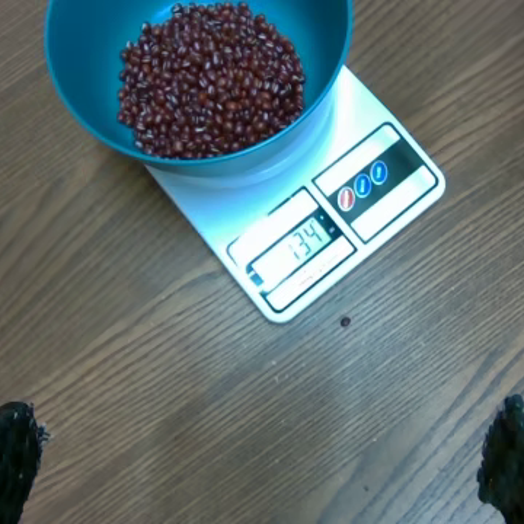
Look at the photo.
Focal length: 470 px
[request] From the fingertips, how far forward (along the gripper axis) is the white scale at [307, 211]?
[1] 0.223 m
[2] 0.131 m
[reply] [1]
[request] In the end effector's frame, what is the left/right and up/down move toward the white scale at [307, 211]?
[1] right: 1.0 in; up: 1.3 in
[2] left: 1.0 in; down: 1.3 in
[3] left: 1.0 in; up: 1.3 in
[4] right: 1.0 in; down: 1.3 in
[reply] [4]
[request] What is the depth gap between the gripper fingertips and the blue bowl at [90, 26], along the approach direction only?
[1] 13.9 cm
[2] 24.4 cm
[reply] [2]
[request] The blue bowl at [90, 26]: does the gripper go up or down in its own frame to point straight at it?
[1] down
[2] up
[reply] [2]
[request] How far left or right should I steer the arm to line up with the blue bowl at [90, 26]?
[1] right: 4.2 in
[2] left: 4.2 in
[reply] [2]
